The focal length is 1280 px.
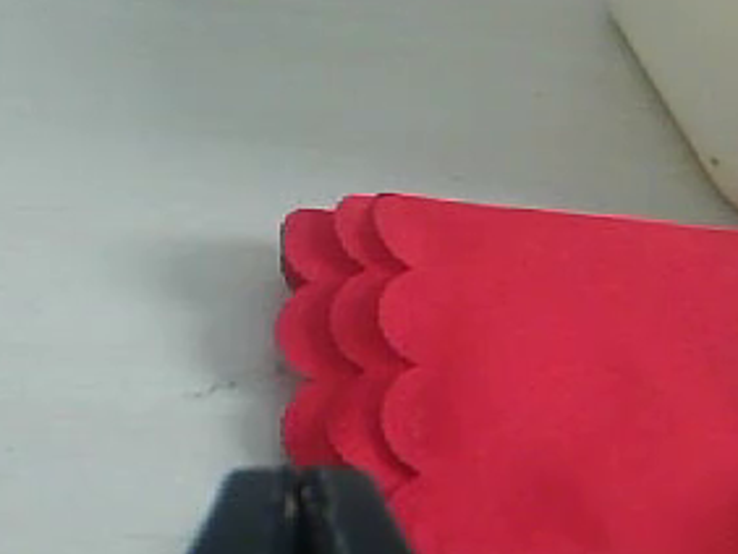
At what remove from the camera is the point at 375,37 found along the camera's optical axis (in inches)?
22.75

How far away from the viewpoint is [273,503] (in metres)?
0.11

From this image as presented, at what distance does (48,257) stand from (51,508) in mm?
110

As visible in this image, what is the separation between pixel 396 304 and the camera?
0.39 metres

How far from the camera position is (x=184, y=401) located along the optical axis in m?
0.38

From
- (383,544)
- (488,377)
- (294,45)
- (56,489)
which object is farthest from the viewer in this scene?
(294,45)

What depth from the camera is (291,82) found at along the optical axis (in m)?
0.54

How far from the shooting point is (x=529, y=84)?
559 millimetres

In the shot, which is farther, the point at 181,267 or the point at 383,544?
the point at 181,267

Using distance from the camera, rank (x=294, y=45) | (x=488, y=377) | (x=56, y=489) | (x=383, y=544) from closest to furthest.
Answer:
(x=383, y=544) → (x=56, y=489) → (x=488, y=377) → (x=294, y=45)

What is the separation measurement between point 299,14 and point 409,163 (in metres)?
0.13

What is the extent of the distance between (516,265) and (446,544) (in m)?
0.10

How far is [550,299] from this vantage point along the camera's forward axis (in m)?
0.40

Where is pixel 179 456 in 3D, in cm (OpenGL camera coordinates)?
(-5.3, -5.0, -36.2)

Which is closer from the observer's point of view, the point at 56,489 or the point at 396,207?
the point at 56,489

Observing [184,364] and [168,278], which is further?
[168,278]

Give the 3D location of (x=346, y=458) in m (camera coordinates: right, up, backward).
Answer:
(-0.006, -0.050, -0.355)

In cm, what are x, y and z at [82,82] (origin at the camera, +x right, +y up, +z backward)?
(-11.7, 8.0, -51.7)

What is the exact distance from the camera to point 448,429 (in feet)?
1.19

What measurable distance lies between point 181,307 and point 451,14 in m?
0.26

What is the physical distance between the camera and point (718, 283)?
0.42 m

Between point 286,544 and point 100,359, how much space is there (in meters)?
0.30

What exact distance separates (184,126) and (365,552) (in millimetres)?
415
